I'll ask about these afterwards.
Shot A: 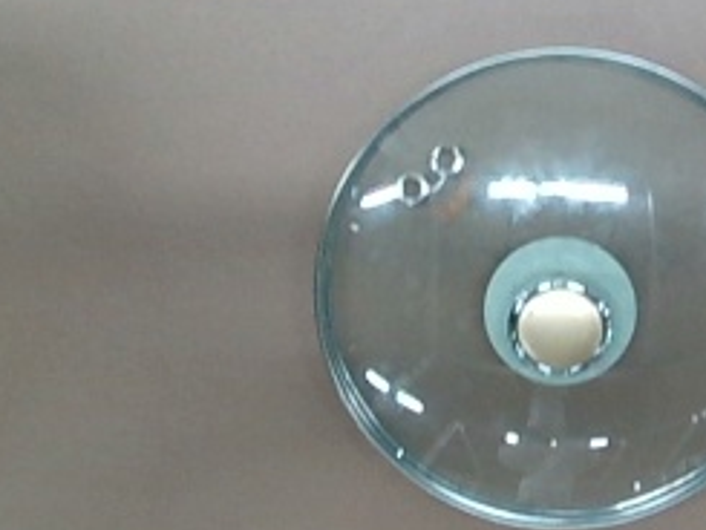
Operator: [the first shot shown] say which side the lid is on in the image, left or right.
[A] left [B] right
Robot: B
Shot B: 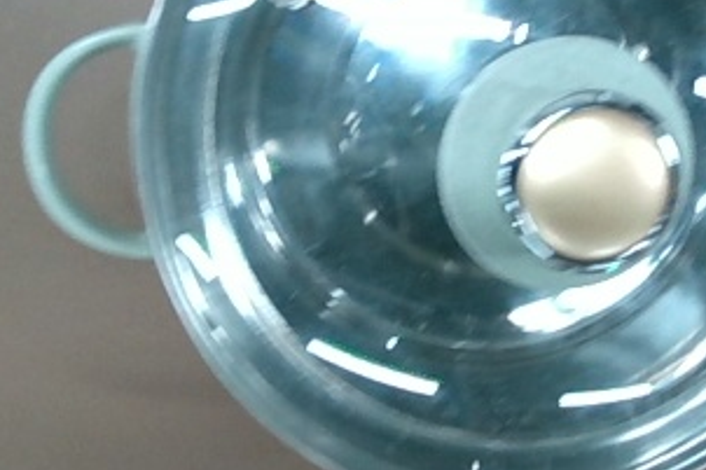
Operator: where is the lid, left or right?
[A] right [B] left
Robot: A
